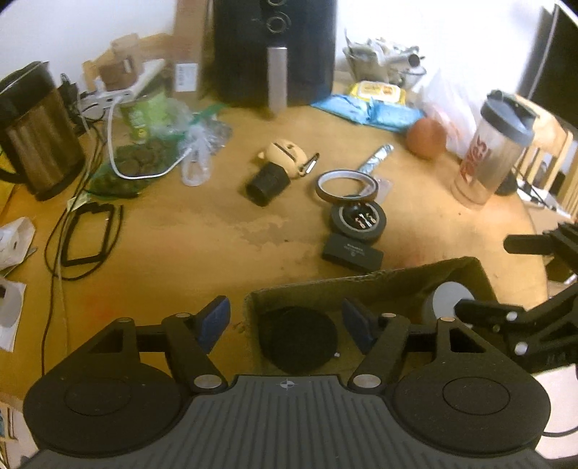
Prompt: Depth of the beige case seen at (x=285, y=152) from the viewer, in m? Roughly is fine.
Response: Roughly 0.36m.

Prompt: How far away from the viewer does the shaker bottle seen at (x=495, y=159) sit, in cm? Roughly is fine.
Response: Roughly 28cm.

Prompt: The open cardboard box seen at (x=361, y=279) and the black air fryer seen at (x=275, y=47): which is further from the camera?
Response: The black air fryer.

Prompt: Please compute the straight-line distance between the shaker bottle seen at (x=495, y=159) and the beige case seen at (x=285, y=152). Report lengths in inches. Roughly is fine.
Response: Roughly 12in.

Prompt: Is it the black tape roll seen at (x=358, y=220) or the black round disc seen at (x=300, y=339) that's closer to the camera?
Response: The black round disc.

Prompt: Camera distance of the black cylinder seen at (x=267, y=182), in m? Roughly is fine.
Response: Roughly 0.33m.

